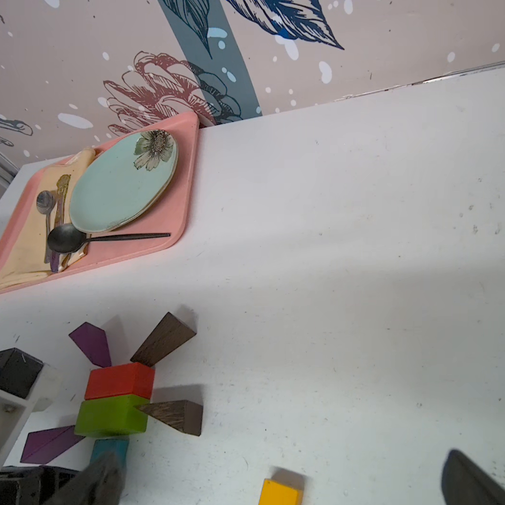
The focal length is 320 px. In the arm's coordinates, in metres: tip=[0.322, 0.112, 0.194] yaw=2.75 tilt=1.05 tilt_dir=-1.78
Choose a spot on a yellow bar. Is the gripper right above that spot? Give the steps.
Yellow bar: at (279, 502)
Where the gripper would land: (355, 487)
Offset right in the picture ≈ -0.055 m
Offset up in the picture ≈ -0.010 m
Picture right, in the arm's axes = (cos(yaw), sin(yaw)) = (cos(2.75), sin(2.75)) = (-0.924, 0.382)
Picture up, in the arm's axes = (-sin(yaw), cos(yaw)) = (-0.382, -0.924)
Move = offset right * picture right + offset up * picture up = -0.055 * (-0.924, 0.382) + (-0.010) * (-0.382, -0.924) = (0.055, -0.012) m
Goal = tip + move = (0.322, 0.112) + (0.055, -0.012) = (0.377, 0.100) m
Distance to move = sqrt(0.055^2 + (-0.012)^2) = 0.056 m
Lined up (within 0.02 m)? 0.056 >= 0.02, so no
